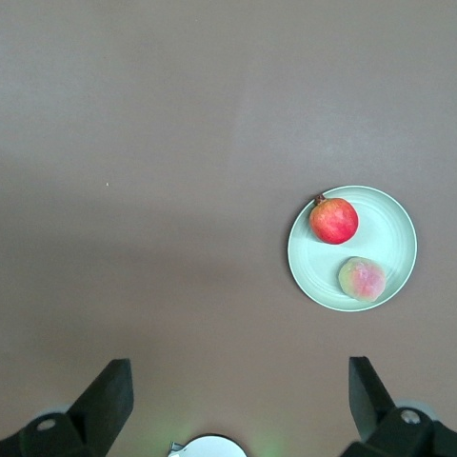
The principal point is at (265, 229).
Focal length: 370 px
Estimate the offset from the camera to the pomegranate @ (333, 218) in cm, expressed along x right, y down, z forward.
(10.9, -1.8, 58.9)
